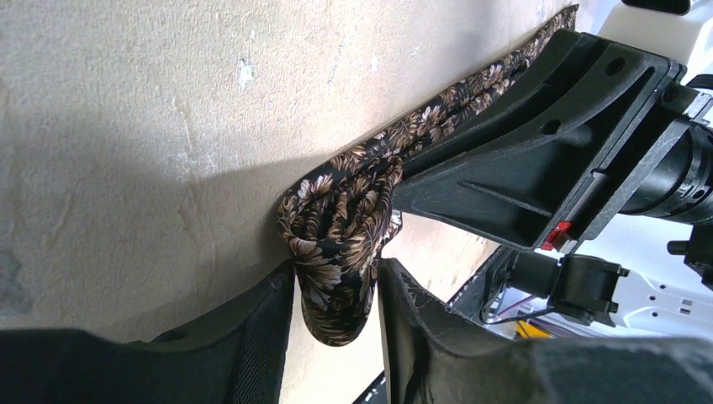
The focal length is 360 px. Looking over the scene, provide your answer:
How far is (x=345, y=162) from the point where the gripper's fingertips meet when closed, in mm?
47

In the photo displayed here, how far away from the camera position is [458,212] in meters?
0.182

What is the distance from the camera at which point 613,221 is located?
693 mm

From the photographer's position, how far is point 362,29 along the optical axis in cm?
15.3

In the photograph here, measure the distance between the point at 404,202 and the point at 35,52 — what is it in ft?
0.445

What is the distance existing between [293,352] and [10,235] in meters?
0.130

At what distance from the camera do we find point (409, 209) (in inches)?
6.99

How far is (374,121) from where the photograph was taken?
0.179 m

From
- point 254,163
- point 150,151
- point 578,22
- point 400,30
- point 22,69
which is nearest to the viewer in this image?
point 22,69

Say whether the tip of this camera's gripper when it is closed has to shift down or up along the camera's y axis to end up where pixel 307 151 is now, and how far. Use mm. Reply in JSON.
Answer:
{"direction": "up", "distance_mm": 47}

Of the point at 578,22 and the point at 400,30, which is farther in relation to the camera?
the point at 578,22

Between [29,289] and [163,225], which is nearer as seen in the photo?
[29,289]

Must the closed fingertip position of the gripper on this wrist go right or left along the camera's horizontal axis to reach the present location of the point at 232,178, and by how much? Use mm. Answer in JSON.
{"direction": "left", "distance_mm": 36}

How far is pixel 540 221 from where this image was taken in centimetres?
18.1

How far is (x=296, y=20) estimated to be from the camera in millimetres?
125

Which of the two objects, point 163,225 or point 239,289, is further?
point 239,289

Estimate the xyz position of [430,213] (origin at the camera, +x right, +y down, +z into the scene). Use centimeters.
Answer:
(3.4, 0.4, 18.1)

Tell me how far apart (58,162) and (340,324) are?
10.2 cm

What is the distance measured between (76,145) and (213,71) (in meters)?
0.041

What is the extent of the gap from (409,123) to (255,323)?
0.144m

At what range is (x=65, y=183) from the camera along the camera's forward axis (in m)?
0.085

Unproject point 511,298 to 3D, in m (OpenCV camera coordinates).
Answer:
(0.224, 0.139, 0.538)

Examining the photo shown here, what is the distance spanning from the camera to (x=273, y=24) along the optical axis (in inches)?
4.65

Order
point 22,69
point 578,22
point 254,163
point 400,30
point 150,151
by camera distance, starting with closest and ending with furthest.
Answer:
point 22,69
point 150,151
point 254,163
point 400,30
point 578,22

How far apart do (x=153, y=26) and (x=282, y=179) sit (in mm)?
66

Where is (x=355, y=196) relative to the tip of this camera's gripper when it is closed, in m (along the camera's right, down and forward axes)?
(0.005, -0.029, 0.008)

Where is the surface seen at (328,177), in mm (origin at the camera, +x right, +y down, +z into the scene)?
(-15, -12, 157)
